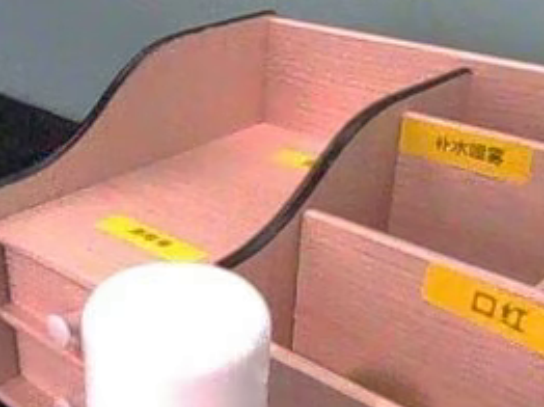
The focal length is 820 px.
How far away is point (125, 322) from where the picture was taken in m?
0.144

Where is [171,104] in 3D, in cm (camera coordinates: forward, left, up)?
(37.7, 4.7, 4.5)

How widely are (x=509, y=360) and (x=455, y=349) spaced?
0.057 feet

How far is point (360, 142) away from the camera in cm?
30.2

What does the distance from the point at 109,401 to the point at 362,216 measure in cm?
19.0

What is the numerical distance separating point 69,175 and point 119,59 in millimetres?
308

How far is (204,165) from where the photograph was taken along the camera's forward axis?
37.8cm

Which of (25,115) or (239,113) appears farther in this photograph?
(25,115)

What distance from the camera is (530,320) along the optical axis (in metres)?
0.242

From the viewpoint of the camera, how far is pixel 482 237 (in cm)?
31.3

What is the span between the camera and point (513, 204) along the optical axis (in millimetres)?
302

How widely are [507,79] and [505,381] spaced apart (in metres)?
0.140

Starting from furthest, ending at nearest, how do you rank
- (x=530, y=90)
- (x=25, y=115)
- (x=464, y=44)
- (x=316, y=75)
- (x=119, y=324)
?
(x=25, y=115) > (x=464, y=44) > (x=316, y=75) > (x=530, y=90) > (x=119, y=324)

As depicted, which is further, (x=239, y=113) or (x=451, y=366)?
(x=239, y=113)

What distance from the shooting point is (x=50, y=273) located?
0.297 m

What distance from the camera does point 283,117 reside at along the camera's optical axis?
426 millimetres

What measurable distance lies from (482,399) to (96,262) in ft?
0.453

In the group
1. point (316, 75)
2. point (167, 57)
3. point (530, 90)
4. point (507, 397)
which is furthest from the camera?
point (316, 75)

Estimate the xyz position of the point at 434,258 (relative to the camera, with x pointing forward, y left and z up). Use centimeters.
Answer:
(25.8, -4.9, -1.7)

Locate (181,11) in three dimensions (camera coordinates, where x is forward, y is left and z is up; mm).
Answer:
(573, 63, 131)

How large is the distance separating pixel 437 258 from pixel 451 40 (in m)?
0.225

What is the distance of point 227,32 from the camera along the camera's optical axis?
39.3 centimetres

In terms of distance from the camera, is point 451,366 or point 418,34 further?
point 418,34
